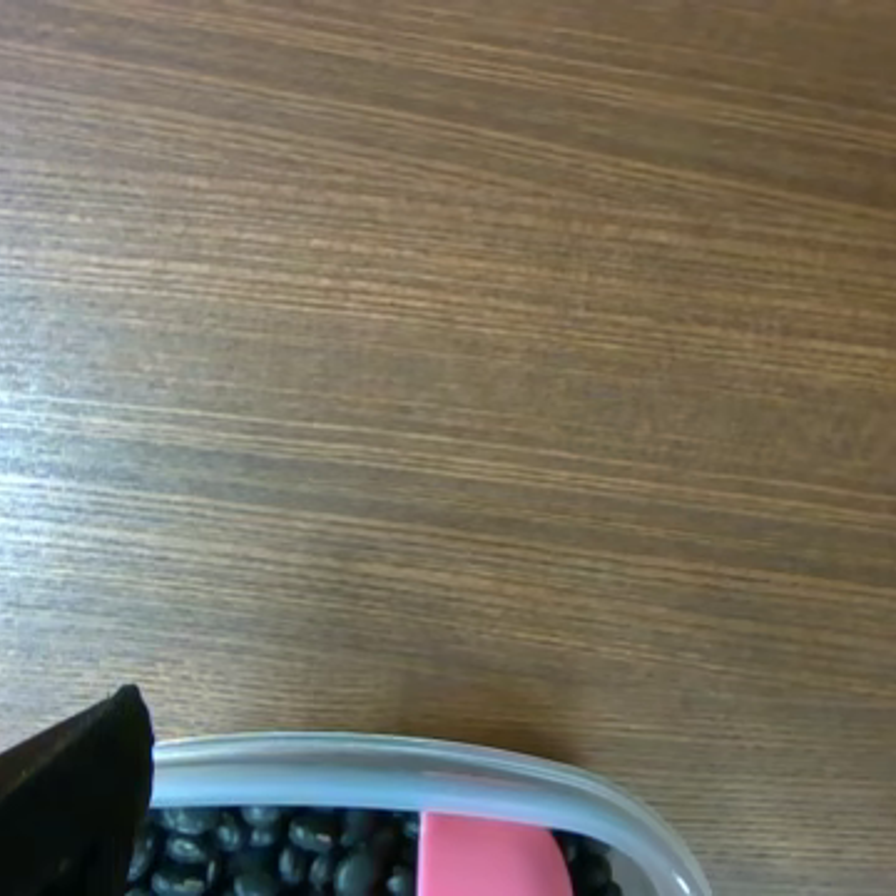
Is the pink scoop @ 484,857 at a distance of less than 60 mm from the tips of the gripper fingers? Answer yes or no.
No.
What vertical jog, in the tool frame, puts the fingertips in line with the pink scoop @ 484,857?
Down by 81 mm.
